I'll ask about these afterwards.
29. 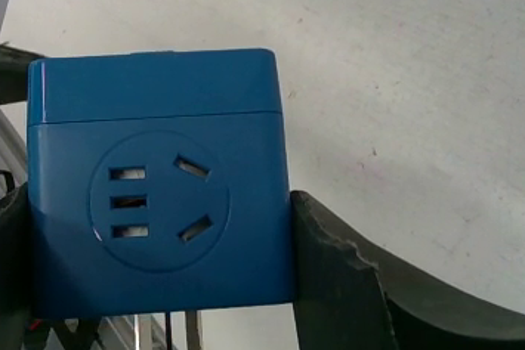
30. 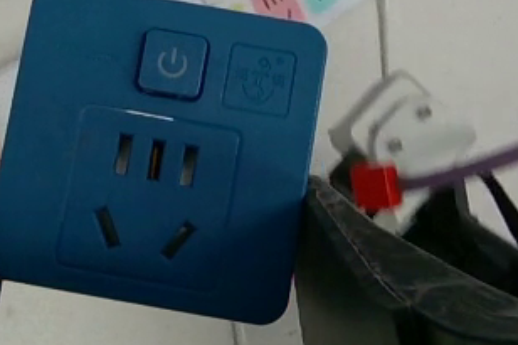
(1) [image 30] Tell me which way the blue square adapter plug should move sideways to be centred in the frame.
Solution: right
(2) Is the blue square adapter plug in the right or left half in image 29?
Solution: left
